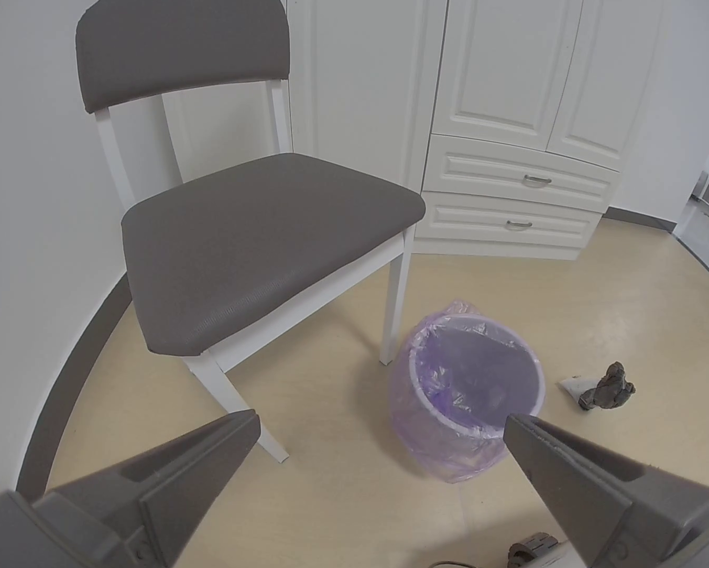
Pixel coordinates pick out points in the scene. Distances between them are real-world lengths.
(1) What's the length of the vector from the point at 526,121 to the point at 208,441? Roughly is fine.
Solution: 97 cm
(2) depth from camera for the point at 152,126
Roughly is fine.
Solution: 78 cm
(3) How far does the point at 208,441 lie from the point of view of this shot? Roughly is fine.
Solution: 7 cm
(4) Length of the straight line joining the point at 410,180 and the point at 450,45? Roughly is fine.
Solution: 41 cm
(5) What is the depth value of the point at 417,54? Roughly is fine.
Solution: 56 cm
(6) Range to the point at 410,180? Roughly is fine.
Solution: 81 cm
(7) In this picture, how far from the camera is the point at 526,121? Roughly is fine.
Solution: 65 cm
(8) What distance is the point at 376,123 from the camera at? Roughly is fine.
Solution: 69 cm
